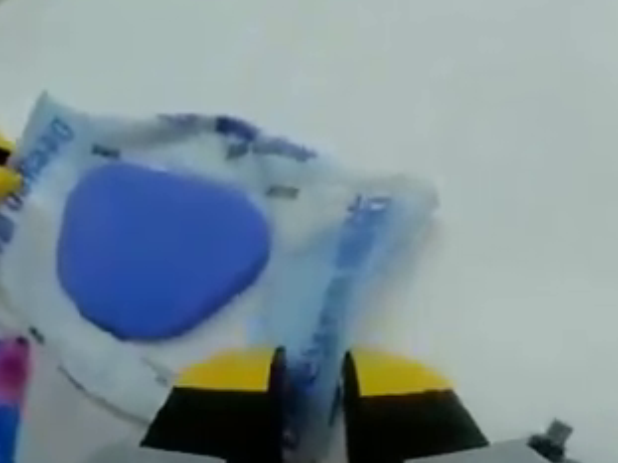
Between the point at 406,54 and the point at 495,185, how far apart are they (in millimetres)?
86

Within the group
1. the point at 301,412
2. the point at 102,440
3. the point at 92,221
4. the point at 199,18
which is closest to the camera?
the point at 301,412

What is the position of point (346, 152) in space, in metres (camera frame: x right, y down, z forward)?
(0.016, -0.033, 0.174)

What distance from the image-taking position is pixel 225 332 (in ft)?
0.467

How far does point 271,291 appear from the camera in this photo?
14.5 cm

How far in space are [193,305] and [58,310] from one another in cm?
7.2

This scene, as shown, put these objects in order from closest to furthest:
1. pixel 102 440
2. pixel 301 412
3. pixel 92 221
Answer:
pixel 301 412, pixel 102 440, pixel 92 221

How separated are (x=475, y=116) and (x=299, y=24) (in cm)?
11.9

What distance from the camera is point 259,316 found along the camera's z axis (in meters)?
0.142

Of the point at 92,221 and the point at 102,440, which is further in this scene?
the point at 92,221

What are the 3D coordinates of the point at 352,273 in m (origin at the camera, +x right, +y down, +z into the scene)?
(0.014, 0.013, 0.134)

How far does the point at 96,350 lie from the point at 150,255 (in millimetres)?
46

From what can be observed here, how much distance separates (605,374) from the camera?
110mm

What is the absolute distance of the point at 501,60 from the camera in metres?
0.178

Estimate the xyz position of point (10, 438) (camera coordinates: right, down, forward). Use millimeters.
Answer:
(-134, 102, 141)

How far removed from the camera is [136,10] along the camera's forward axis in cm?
28.4

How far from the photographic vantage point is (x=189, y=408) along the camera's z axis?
0.274ft

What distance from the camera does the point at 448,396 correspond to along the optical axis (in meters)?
0.086

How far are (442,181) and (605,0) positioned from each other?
174 mm

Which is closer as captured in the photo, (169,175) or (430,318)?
(430,318)

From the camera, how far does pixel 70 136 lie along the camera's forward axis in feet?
0.669

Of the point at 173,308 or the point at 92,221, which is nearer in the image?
the point at 173,308

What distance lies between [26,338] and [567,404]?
0.731 feet
